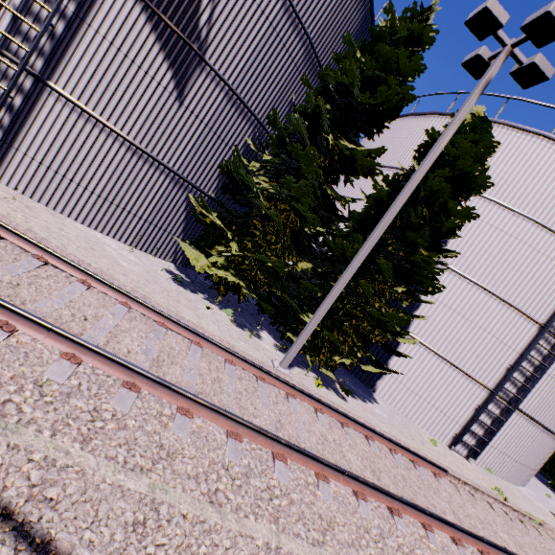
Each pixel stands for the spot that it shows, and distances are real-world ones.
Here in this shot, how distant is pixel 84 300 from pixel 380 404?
1062 cm

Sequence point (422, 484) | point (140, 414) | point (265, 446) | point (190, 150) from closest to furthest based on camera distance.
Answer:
1. point (140, 414)
2. point (265, 446)
3. point (422, 484)
4. point (190, 150)

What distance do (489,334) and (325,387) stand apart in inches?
287

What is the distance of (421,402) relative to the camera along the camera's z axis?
485 inches

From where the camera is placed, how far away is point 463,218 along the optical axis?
10.7 m

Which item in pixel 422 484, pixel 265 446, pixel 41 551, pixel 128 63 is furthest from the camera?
pixel 128 63

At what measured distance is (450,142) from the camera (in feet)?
36.0

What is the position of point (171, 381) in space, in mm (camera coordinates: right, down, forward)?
(-1589, 1539, 4556)

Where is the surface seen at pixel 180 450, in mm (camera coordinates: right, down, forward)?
(-1137, 2016, 3591)

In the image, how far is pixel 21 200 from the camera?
7606mm

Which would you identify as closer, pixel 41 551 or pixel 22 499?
pixel 41 551

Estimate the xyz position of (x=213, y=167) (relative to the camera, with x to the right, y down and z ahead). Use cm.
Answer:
(-219, -373, 1030)

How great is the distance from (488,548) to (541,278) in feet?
32.0

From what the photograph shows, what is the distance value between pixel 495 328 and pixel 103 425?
44.0 ft

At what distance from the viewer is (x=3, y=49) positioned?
7071 millimetres

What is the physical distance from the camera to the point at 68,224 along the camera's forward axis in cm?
815

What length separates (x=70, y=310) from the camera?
458cm

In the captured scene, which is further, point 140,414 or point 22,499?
point 140,414

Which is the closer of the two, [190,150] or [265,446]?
[265,446]

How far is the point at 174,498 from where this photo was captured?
312cm

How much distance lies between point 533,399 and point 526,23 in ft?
41.3

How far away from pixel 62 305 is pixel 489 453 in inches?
614

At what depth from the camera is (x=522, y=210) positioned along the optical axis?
11901 millimetres
